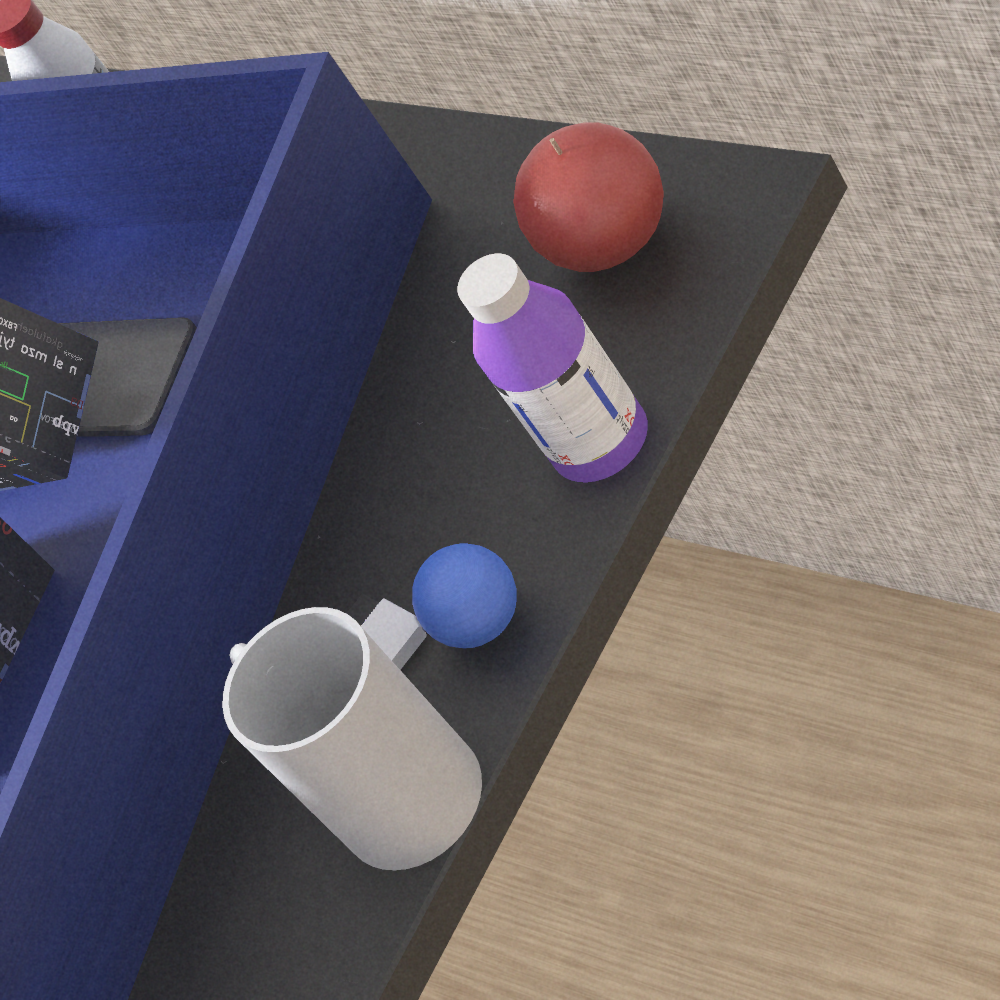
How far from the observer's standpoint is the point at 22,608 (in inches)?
54.72

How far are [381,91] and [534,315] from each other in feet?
2.58

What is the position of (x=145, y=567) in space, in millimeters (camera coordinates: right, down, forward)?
(-164, 31, 1239)

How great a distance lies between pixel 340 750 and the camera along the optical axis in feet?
3.71

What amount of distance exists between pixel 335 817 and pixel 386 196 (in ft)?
1.26

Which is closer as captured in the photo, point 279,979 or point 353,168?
point 279,979

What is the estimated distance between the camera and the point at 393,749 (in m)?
1.15

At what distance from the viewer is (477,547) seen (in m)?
1.24

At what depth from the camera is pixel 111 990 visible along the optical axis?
4.004 ft

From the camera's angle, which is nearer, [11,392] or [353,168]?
[11,392]

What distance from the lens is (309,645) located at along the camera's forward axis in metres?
1.18

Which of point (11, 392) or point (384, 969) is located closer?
point (384, 969)

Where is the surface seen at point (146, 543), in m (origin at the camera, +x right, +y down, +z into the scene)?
(-0.164, 0.020, 1.239)

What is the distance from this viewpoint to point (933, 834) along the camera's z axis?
2135 millimetres

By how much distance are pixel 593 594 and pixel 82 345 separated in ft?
0.93

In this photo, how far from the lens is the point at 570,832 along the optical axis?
7.512ft

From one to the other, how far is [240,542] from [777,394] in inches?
33.59
